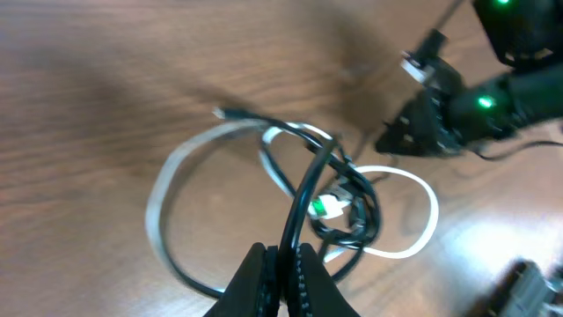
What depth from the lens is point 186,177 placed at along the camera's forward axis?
0.310 metres

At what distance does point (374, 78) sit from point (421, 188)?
19.9 centimetres

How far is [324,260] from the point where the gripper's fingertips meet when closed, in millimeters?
273

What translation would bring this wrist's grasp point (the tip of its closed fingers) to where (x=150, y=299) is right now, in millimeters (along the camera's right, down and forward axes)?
(-123, 98, 170)

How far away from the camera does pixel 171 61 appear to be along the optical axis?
34.2cm

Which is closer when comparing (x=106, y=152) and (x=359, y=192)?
(x=106, y=152)

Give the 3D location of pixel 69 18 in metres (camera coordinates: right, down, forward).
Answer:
(-0.232, -0.151, 0.306)

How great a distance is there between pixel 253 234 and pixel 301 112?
0.588 ft

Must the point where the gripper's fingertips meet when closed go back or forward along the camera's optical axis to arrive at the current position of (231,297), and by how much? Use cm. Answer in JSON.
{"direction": "back", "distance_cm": 3.4}

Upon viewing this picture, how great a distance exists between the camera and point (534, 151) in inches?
25.49

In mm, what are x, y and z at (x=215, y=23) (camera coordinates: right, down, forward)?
(-91, -183, 384)

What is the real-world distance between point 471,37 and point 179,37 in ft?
2.216

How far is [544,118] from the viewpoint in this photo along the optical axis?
0.758ft

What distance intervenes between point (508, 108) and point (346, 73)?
256 mm

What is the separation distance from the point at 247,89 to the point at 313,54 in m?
0.136

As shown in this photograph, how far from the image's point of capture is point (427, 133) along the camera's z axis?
0.909 feet

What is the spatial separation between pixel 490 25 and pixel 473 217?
0.372 meters

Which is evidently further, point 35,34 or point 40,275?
point 35,34

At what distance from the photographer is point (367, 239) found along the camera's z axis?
37.2cm

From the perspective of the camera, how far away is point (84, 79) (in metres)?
0.295

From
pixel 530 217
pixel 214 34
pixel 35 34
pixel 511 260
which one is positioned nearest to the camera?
pixel 35 34

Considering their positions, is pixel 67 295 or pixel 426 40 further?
pixel 426 40

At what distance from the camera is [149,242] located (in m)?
0.279

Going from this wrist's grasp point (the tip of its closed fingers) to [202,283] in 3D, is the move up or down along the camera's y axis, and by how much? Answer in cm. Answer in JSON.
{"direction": "down", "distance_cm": 9.2}

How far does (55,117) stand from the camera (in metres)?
0.275

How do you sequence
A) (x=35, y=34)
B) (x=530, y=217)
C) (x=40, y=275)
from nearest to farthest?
1. (x=40, y=275)
2. (x=35, y=34)
3. (x=530, y=217)

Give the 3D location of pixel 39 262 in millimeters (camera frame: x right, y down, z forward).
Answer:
(-208, 88, 240)
